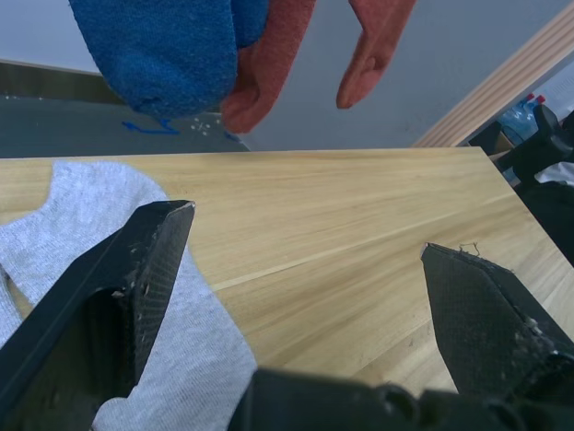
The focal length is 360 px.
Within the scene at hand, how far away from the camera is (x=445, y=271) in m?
0.09

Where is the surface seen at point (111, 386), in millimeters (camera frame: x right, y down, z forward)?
(-35, 34, 69)

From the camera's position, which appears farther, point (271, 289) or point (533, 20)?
point (533, 20)

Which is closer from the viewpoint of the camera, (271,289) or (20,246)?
(20,246)

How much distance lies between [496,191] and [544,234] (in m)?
0.09

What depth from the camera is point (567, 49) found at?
1.428ft

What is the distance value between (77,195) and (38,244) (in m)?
0.04

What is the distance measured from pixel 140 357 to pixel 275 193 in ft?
0.86

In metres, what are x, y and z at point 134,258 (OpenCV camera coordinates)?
(-0.029, 0.008, 0.067)

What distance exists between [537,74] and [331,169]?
323 millimetres

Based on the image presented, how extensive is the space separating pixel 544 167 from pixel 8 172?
1.08 meters

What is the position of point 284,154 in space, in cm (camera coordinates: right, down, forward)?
(-0.4, -6.1, 36.3)

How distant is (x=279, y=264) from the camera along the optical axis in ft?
0.91

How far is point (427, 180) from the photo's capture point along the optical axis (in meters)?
0.46

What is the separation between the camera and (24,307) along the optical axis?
0.546 feet

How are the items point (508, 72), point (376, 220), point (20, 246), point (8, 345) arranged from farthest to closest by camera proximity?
point (508, 72) → point (376, 220) → point (20, 246) → point (8, 345)

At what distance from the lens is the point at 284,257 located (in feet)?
0.94

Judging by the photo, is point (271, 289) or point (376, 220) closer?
point (271, 289)

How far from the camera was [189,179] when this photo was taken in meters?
0.28

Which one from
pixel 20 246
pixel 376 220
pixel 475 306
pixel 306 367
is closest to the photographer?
pixel 475 306

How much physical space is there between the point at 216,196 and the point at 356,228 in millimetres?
135

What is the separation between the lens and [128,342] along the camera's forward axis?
0.07 metres

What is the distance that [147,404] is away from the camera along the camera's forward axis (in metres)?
0.18
